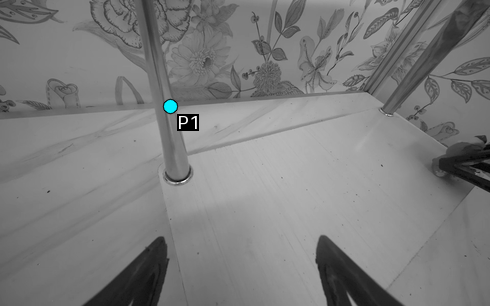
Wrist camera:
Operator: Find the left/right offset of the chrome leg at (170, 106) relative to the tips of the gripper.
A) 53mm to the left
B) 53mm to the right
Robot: A
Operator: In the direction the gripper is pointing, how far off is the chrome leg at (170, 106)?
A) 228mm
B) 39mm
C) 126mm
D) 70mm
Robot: D
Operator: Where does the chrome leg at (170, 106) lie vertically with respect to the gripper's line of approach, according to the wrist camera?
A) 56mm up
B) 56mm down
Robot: A
